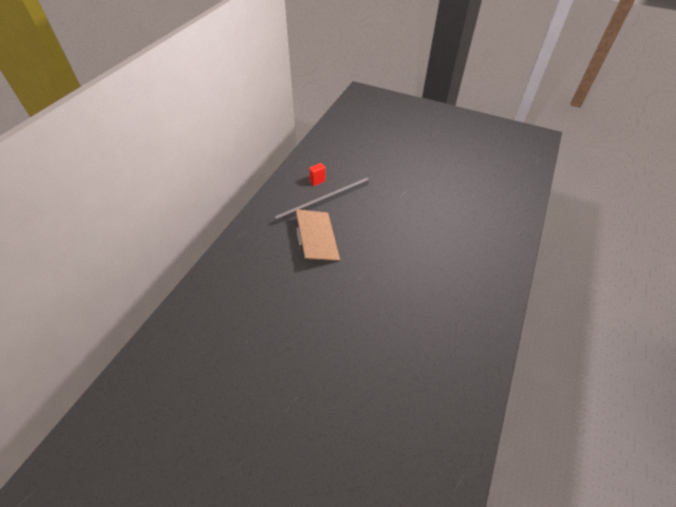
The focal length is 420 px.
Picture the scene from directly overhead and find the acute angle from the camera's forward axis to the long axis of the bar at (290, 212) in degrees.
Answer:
57
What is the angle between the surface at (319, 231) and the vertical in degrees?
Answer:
71
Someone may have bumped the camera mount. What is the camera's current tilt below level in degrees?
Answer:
51
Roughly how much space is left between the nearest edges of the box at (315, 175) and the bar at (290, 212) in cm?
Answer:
6.9
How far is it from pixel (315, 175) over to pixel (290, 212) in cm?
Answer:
14.4
